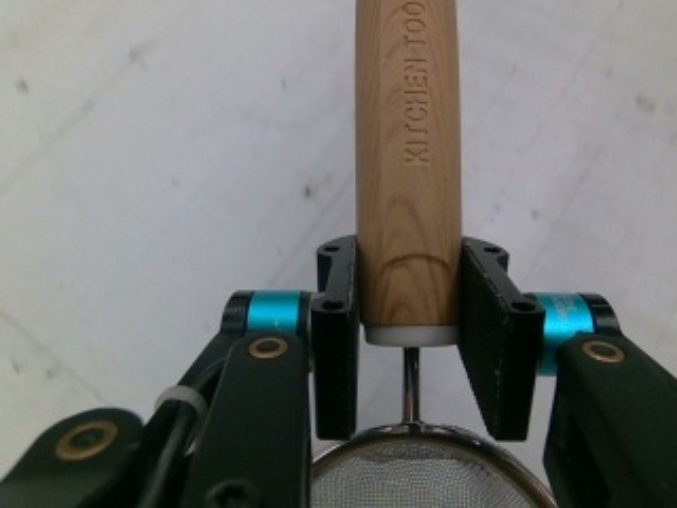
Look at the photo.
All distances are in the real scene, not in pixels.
From point [191, 132] to point [193, 396] it is 16.1 centimetres.
Of point [231, 136] and point [506, 428], the lower depth value goes to point [506, 428].
The distance of point [231, 136] from point [193, 265] is about 6.0 centimetres.
Of point [193, 396] and point [191, 132], the one with the larger depth is point [191, 132].
